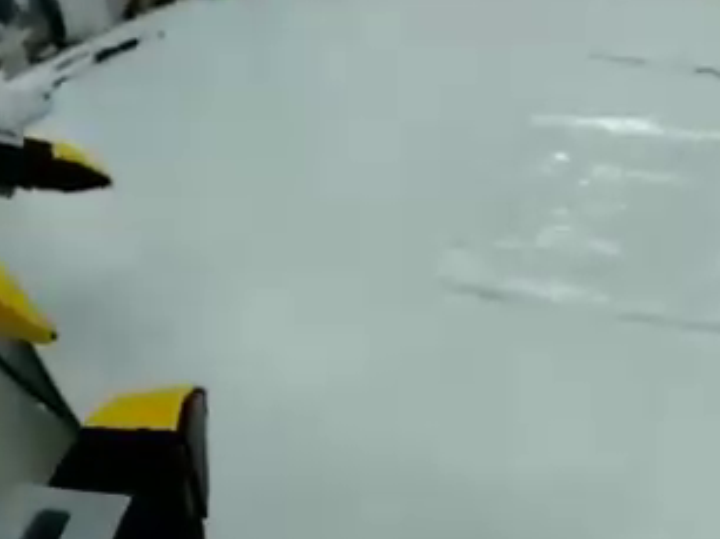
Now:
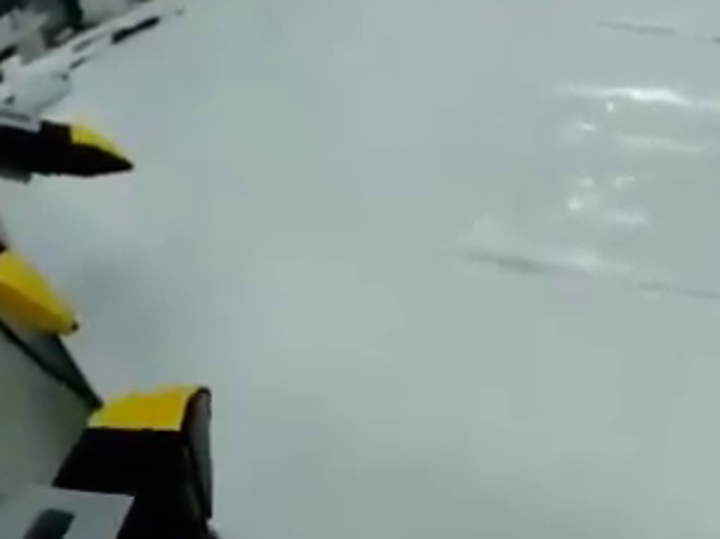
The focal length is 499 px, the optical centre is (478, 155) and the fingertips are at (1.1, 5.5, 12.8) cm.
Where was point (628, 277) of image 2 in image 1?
[605, 304]
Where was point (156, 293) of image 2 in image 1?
[134, 308]
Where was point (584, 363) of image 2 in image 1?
[560, 389]
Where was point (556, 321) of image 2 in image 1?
[532, 347]
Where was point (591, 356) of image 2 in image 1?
[567, 382]
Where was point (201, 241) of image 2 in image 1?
[179, 259]
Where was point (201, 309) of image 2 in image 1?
[179, 325]
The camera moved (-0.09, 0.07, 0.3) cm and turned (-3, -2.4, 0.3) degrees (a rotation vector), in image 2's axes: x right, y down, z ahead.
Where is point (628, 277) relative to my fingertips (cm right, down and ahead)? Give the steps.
Match in image 1: (605, 304)
Lens distortion: small
Without the rotation = (605, 304) rotated by (3, 2.4, -0.3) degrees = (626, 277)
Parallax in x = 626 - 628 = -2 px, too small to triangulate
Estimated depth ≈ 23.8 cm
Right of the camera ≈ 7.6 cm
Down from the camera ≈ 6.1 cm
From the fingertips = (right, down, depth) - fingertips = (7.6, 6.1, 23.8) - (1.1, 5.5, 12.8) = (6.5, 0.6, 11.0) cm
Would closing now pinch that exact spot? no
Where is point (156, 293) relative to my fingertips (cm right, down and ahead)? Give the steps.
Match in image 1: (134, 308)
Lens distortion: too large to triangulate
Estimated depth ≈ 25.1 cm
Right of the camera ≈ -19.7 cm
Down from the camera ≈ 8.4 cm
From the fingertips = (right, down, depth) - fingertips = (-19.7, 8.4, 25.1) - (1.1, 5.5, 12.8) = (-20.8, 2.9, 12.3) cm
Would closing now pinch that exact spot? no
